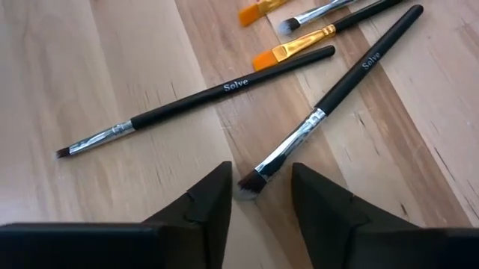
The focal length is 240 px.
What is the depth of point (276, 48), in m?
0.101
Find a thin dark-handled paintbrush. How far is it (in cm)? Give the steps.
Location: (236, 85)
Endpoints: (56, 153), (334, 48)
Size in the image = √((334 - 56)² + (153 - 48)²) = 297 px
True size ≈ 11.4 cm
Distance = focal length × true size / size in the image = 240 × 11.4 / 297 = 9.2 cm
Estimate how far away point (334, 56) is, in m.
0.102
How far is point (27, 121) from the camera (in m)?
0.088
